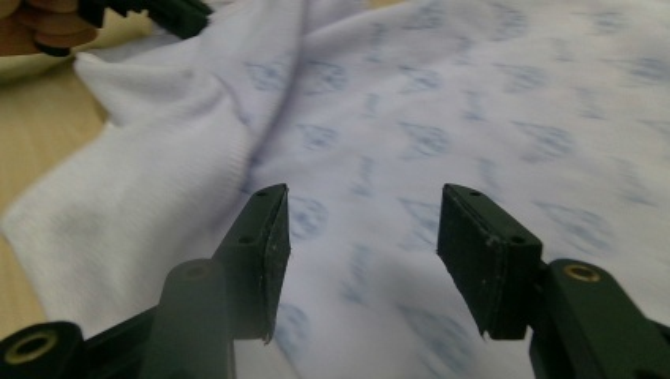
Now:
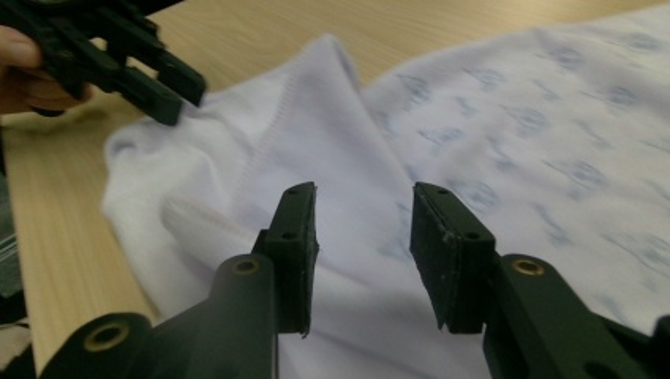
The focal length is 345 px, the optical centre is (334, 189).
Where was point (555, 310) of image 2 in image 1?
on the gripper
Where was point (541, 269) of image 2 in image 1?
on the gripper
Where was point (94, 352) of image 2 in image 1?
on the gripper
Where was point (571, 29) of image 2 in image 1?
out of view
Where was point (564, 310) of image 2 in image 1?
on the gripper
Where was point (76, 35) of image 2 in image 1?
out of view
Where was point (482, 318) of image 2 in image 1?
on the gripper
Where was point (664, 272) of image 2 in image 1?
out of view
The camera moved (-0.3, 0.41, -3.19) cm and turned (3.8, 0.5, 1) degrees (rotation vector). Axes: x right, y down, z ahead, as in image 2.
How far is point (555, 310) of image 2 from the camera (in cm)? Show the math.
Match in image 1: it moves with the camera, so can't triangulate
Depth by eye ≈ 5.5 cm
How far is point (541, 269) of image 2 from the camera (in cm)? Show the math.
Match in image 1: it moves with the camera, so can't triangulate
Depth by eye ≈ 6.6 cm
